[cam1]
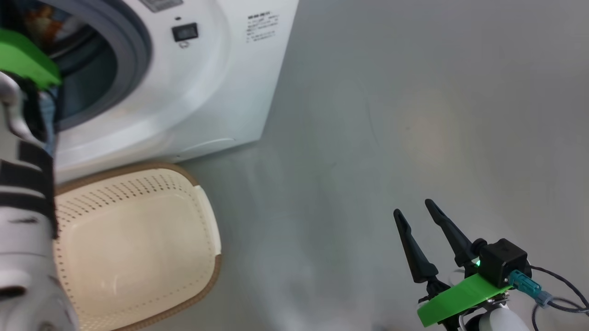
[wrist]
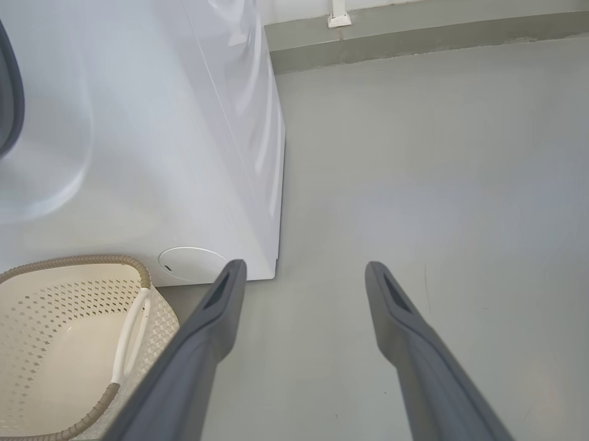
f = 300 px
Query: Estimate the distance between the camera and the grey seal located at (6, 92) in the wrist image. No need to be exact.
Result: roughly 10 inches
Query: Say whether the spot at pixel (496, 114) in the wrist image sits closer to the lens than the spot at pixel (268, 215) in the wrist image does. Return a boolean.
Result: false
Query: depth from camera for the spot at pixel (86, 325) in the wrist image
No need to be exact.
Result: roughly 20 inches
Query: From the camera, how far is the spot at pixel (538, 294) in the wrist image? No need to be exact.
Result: roughly 15 inches
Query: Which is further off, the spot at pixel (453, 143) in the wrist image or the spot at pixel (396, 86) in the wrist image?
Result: the spot at pixel (396, 86) in the wrist image
